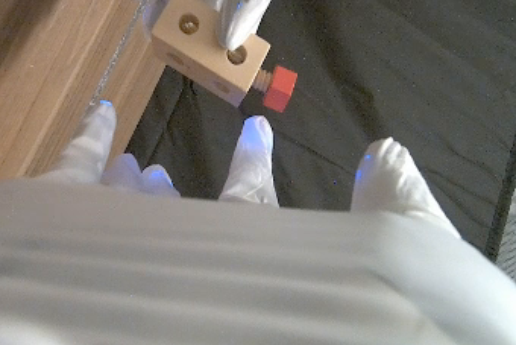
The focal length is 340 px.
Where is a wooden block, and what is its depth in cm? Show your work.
Location: (187, 47)
Edge pixels: (159, 16), (253, 75)
Apparent size = √((253 − 159)² + (75 − 16)²) = 111 px
Physical size ≈ 6.1 cm
Distance = focal length × physical size ÷ apparent size = 340 × 6.1 ÷ 111 = 18.7 cm
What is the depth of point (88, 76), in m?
0.384
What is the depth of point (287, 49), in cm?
77.1
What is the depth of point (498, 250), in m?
0.731
